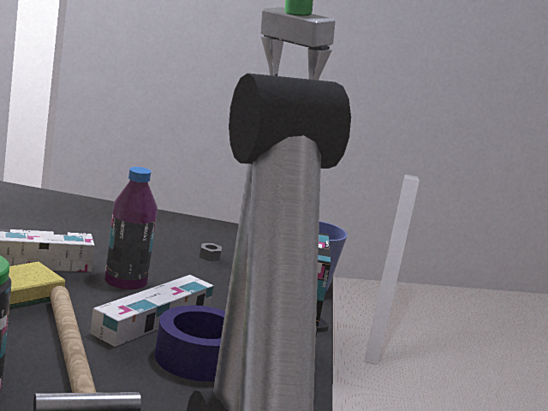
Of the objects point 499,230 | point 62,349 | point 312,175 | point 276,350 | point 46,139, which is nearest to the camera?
point 276,350

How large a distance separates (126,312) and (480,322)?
2.890 meters

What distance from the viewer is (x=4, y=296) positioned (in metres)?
0.991

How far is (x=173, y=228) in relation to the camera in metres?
1.618

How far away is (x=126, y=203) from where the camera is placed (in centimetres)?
131.8

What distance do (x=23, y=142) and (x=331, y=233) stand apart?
4.285 feet

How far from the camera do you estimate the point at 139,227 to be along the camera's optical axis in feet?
4.345

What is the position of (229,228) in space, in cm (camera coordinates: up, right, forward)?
(-3.9, -7.7, 166.6)

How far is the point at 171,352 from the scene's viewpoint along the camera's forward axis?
3.737 feet

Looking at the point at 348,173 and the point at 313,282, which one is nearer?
the point at 313,282

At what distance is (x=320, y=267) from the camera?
1.139 metres

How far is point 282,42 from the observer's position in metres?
1.611

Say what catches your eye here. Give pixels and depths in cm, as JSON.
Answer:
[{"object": "hammer", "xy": [79, 369], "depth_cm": 106.7}, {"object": "bottle", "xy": [132, 233], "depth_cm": 132.5}]

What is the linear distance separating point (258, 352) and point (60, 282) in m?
0.631

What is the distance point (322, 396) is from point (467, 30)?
9.569ft

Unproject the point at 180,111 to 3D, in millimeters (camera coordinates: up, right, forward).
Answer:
(363, -363, 3706)

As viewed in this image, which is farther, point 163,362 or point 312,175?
point 163,362

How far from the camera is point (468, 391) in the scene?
3.282 m
